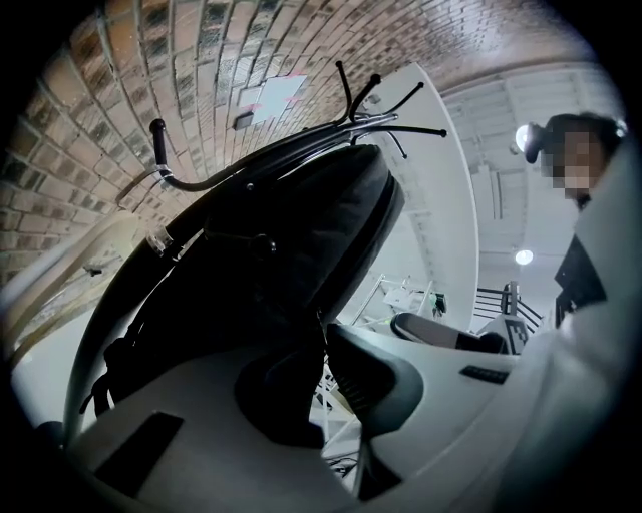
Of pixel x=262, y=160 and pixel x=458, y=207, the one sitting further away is pixel x=458, y=207.
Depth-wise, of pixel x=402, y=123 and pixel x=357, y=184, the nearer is pixel x=357, y=184.
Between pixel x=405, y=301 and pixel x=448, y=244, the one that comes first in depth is pixel x=405, y=301.
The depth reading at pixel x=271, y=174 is 17.7 cm.
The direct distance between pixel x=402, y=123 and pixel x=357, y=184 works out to 163.0 cm.
